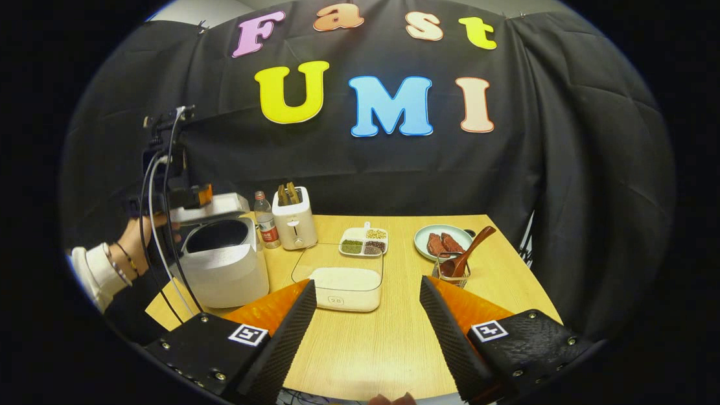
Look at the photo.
Prompt: Is the gap between the camera and the surface at <394, 285> smaller than 300 mm?
(a) Yes
(b) No
Response: (b) No

Prompt: I'd like the distance from the camera to the surface at <353, 225>.
(a) 801 mm
(b) 473 mm
Response: (a) 801 mm

Prompt: Find out if the surface at <281, 85> is farther than 300 mm from the camera
(a) No
(b) Yes
Response: (b) Yes

